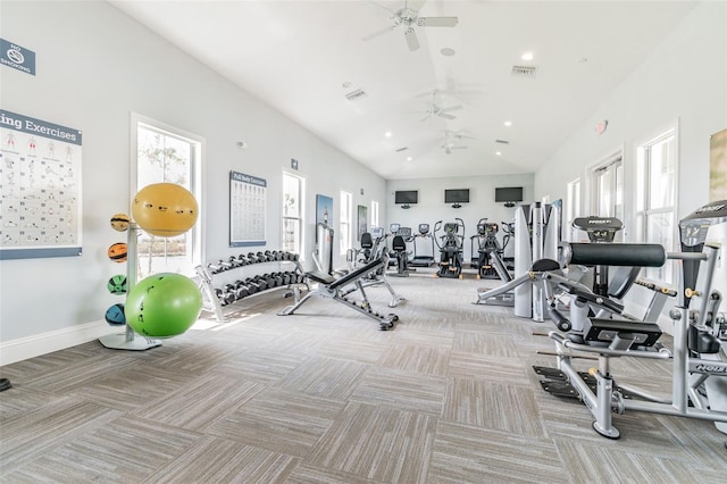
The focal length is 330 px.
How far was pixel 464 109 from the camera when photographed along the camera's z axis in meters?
7.09

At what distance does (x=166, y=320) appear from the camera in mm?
2701

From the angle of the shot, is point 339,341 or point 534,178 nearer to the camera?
point 339,341

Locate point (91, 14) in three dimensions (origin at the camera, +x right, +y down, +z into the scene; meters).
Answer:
(-2.63, -2.20, 3.14)

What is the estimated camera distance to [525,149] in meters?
9.07

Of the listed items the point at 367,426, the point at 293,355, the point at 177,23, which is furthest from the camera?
the point at 177,23

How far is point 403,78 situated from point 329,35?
6.02 feet

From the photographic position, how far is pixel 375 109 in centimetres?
672

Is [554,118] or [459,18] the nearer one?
[459,18]

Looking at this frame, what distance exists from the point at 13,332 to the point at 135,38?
10.2 feet

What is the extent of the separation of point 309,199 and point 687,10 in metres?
6.27

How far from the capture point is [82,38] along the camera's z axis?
10.1 feet

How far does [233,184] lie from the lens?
5.07m

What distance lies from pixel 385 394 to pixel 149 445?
4.50 ft

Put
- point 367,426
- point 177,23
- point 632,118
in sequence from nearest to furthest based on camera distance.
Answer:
point 367,426
point 177,23
point 632,118

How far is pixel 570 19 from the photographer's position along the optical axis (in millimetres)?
3672

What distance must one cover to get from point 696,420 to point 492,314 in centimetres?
267

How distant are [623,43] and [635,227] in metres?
2.30

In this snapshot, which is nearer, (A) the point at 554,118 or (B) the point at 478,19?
(B) the point at 478,19

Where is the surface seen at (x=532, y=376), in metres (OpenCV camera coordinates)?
(1.31, 1.05, 2.54)

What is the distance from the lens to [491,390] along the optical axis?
2.31 meters

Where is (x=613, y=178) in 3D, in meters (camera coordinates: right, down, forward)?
(4.18, -1.05, 5.43)

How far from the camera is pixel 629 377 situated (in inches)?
102
